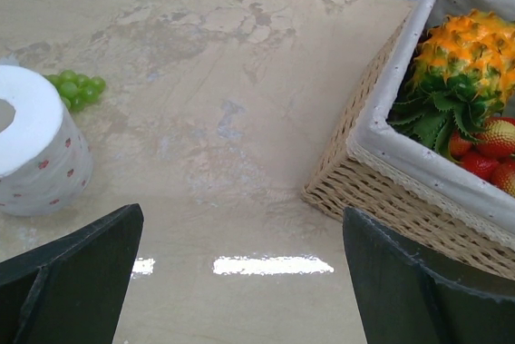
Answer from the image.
Seen from the wrist camera, if a straight sideways move brings the gripper against the bare white paper towel roll, which side of the bare white paper towel roll, right or left, gets touched?
right

If one sentence says the wicker basket at (x=342, y=182) is not left of centre and another says the wicker basket at (x=342, y=182) is not right of centre, which sentence is correct, the second or the first?
the first

If the gripper needs to reach the bare white paper towel roll, does it go left or right from the camera's viewpoint?
left

